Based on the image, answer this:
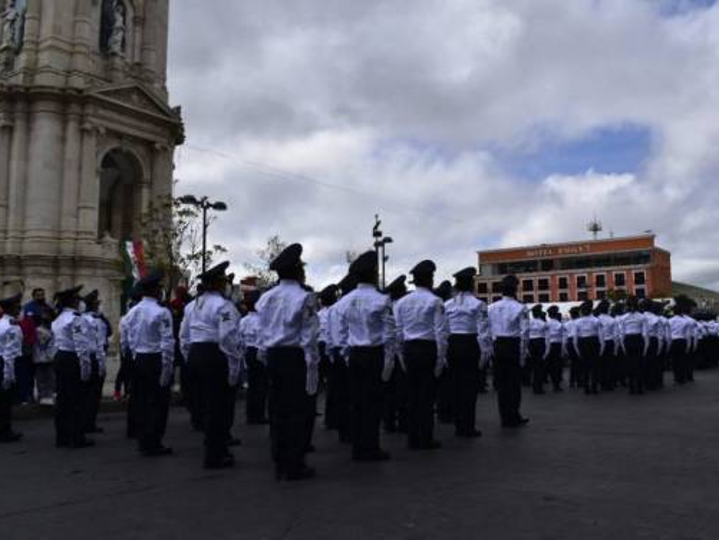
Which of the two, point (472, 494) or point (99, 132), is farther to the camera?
point (99, 132)

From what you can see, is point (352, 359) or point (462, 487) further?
point (352, 359)

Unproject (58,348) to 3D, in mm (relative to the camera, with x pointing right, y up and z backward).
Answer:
(-3974, -1034, -9252)

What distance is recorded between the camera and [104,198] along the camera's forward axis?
4437 cm

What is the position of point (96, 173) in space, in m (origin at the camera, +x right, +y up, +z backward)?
(-14.25, 5.26, -38.01)

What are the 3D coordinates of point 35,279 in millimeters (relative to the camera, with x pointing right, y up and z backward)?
(-16254, -473, -35210)

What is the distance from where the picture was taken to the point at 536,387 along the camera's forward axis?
645 inches

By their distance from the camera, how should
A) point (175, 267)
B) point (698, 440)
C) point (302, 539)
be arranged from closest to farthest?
point (302, 539), point (698, 440), point (175, 267)

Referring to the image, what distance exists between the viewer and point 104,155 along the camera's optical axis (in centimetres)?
3952

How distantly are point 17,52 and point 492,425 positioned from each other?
38.8 m

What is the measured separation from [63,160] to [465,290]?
33474 mm

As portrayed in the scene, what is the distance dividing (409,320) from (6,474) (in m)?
4.61

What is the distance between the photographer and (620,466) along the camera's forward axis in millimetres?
6125

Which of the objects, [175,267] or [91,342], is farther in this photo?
[175,267]

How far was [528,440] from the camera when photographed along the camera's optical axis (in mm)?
8121

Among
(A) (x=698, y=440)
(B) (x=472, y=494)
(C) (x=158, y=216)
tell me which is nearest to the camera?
(B) (x=472, y=494)

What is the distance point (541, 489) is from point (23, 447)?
7.10 meters

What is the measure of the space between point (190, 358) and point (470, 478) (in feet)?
11.1

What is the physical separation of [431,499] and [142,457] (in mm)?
4222

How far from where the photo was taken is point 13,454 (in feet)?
28.3

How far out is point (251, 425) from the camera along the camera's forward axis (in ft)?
37.3

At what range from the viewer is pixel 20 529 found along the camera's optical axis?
4.78 m

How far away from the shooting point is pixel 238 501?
540 centimetres
